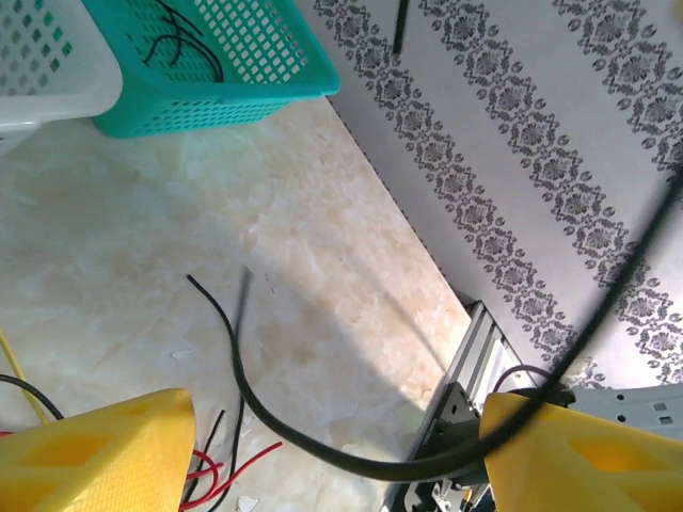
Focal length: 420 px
Tell me whether the white basket located at (x=60, y=74) is left or right of the end effector.
left
Tell me whether the hand should shift up or down, as the wrist camera sees it, to point at the white basket located at (x=60, y=74).
up
How far must the end effector move forward until its tips are level with the white basket located at (x=60, y=74)? No need to be exact.
20 cm
